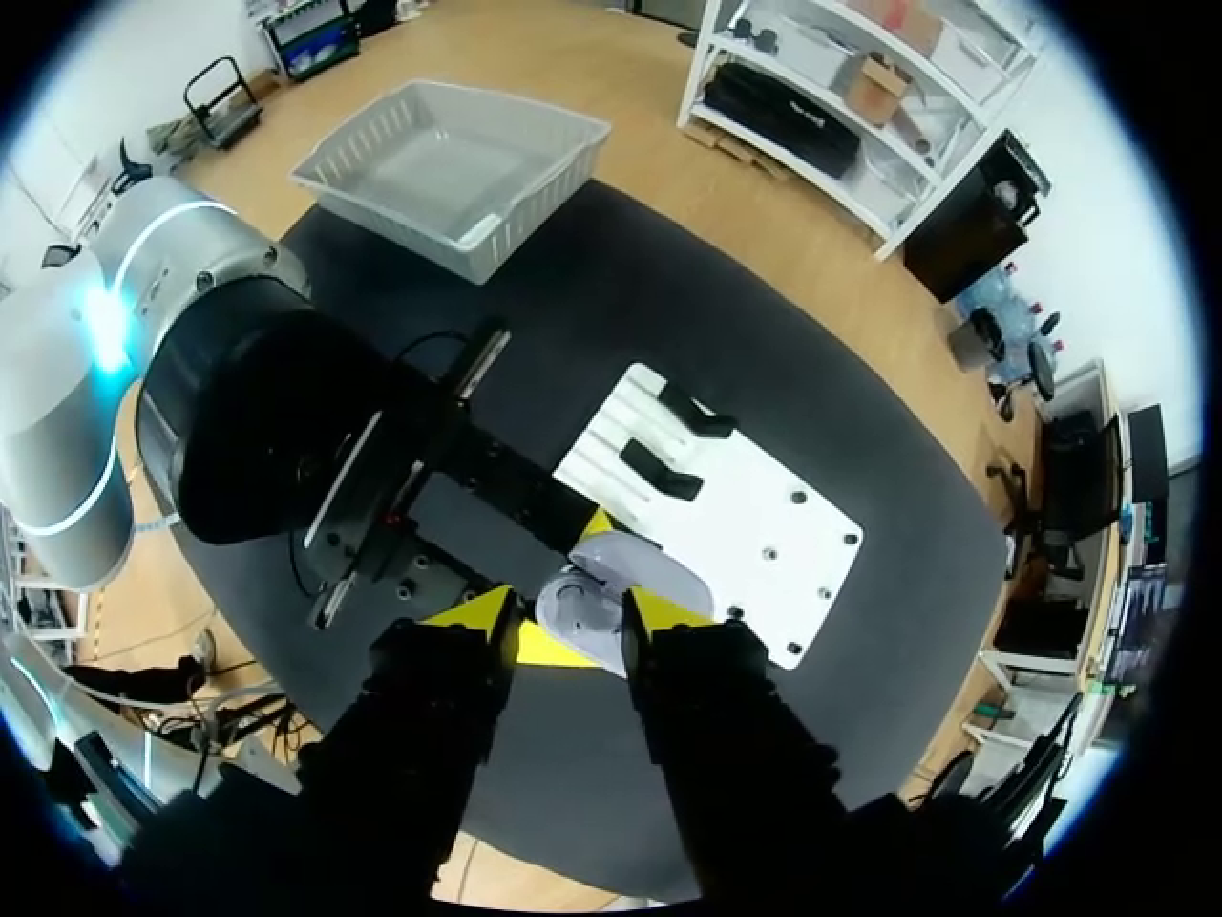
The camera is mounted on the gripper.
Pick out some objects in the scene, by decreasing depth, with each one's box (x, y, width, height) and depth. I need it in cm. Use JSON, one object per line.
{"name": "white metal shelf", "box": [691, 103, 201, 136], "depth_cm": 128.0}
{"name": "gray plastic basket", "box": [290, 80, 319, 205], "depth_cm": 41.2}
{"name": "white fixture plate", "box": [556, 363, 309, 306], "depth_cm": 33.2}

